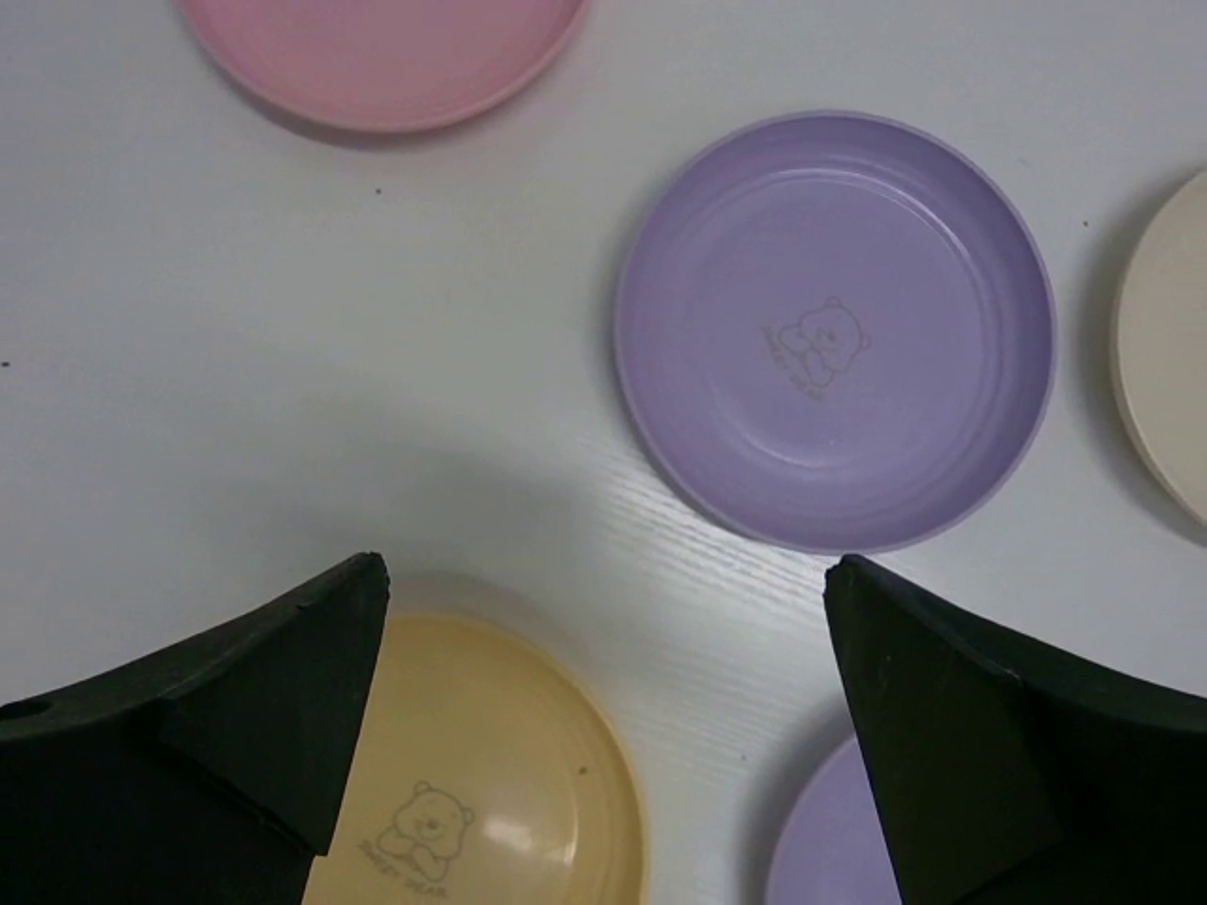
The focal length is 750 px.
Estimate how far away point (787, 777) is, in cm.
33.6
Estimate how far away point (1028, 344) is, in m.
0.34
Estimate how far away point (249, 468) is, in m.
0.33
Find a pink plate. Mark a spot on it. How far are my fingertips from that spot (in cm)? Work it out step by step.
Where the fingertips would meet: at (603, 569), depth ≈ 14.9 cm
Pink plate: at (349, 65), depth ≈ 34.4 cm
Ahead = object depth - fingertip depth = 34.4 - 14.9 = 19.5 cm
Right of the fingertips ≈ -12.2 cm
Down from the fingertips ≈ -20.7 cm
Total distance = √(ahead² + right² + down²) = √(19.5² + (-12.2)² + (-20.7)²) = 30.9 cm
